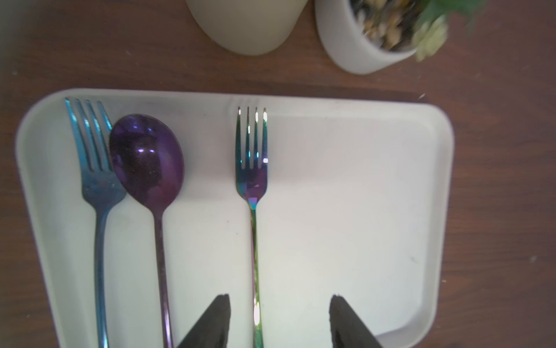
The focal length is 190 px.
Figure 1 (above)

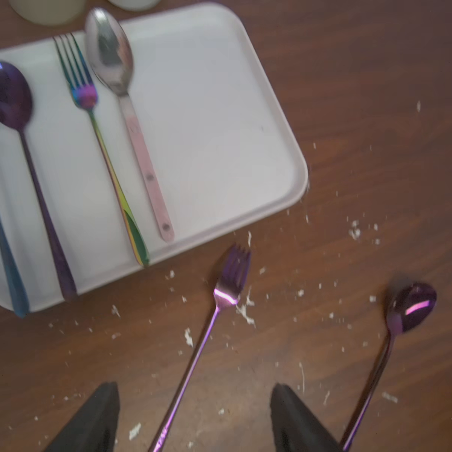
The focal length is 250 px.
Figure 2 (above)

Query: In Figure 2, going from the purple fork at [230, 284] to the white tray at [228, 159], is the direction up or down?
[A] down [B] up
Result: [B]
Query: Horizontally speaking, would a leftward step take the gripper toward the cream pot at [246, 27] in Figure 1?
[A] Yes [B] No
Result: [A]
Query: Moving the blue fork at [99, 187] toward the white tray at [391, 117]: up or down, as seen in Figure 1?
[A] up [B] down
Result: [A]
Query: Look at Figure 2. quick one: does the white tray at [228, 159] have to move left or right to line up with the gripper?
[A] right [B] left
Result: [B]
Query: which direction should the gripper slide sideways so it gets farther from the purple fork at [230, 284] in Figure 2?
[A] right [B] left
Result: [B]
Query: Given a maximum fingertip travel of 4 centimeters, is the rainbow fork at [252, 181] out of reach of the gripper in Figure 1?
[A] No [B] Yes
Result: [B]
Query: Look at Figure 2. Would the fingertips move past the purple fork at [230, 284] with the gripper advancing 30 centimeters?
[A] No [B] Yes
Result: [B]
